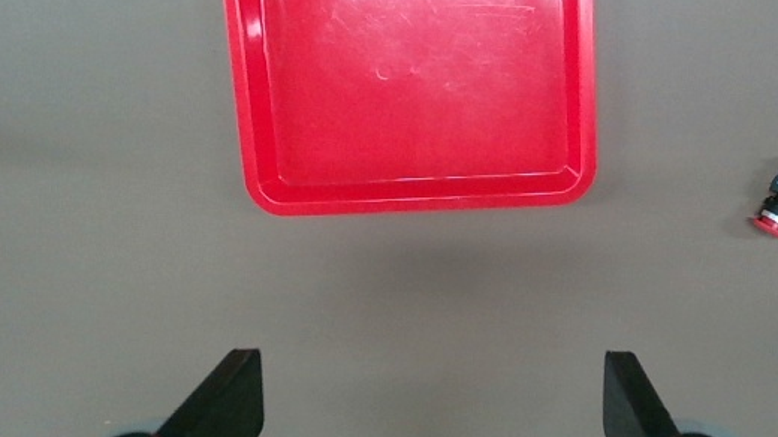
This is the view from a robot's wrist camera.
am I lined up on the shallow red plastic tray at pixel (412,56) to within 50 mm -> no
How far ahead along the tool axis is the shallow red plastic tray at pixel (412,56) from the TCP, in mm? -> Roughly 398 mm.
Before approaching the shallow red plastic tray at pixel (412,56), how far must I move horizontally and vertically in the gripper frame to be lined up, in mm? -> 47 mm left and 111 mm up.
